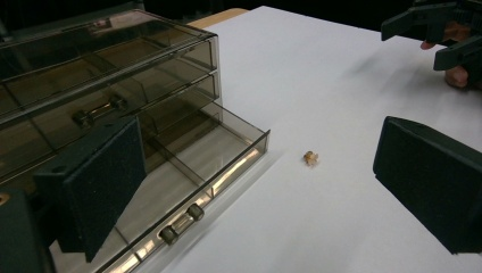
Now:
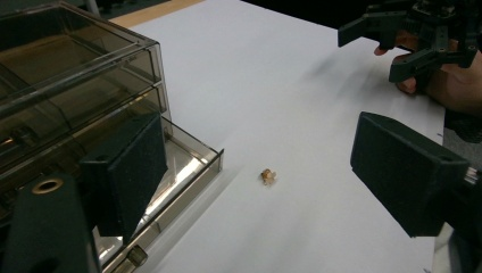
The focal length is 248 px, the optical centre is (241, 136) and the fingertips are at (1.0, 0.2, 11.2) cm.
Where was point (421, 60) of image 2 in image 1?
[469, 47]
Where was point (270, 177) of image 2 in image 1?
[313, 158]
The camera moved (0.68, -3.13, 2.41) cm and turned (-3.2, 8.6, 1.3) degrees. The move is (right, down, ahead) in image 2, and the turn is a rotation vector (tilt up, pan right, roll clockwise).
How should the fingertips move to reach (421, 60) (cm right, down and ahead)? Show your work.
Match in image 1: (469, 47)
Lens distortion: small
Without the rotation = (469, 47) rotated by (3.2, -8.6, -1.3) degrees = (410, 38)
Parallax in y = 38 - 60 = -22 px
Pixels from centre = 38 - 136 = -98 px
Depth = (focal length * move down - pixels from centre * move ahead) / parallax = (248 * (-3.13) - (-98) * 2.41) / (-22) = (-776.24 - (-236.18)) / (-22) = -540.06 / (-22) = 24.5 cm
Right of the camera: about 18.0 cm
Down from the camera: about -7.6 cm
Offset = (right, down, depth) - fingertips = (18.0, -7.6, 24.5) - (1.0, 0.2, 11.2) = (17.0, -7.8, 13.3) cm
If I closed now, would that point be between the fingertips? no
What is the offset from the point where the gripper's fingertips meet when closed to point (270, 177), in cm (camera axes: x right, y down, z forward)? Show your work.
Match in image 1: (313, 158)
Lens distortion: small
Without the rotation = (313, 158) rotated by (3.2, -8.6, -1.3) degrees = (274, 142)
Parallax in y = 142 - 177 = -35 px
Pixels from centre = 142 - 136 = 6 px
Depth = (focal length * move down - pixels from centre * move ahead) / parallax = (248 * (-3.13) - 6 * 2.41) / (-35) = (-776.24 - 14.46) / (-35) = -790.7 / (-35) = 22.6 cm
Right of the camera = (x - centre x) * depth / focal length = (270 - 241) * 22.6 / 248 = 2.6 cm
Down from the camera = (y - centre y) * depth / focal length = (177 - 136) * 22.6 / 248 = 3.7 cm
Offset = (right, down, depth) - fingertips = (2.6, 3.7, 22.6) - (1.0, 0.2, 11.2) = (1.6, 3.5, 11.4) cm
If I closed now, would that point be between the fingertips? no
